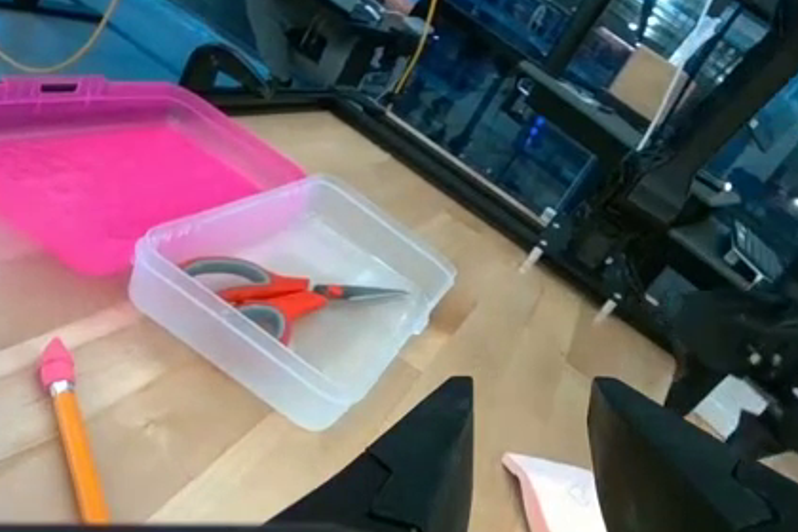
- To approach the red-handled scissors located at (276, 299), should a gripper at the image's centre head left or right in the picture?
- left
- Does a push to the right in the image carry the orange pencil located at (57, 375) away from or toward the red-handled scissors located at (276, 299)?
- toward
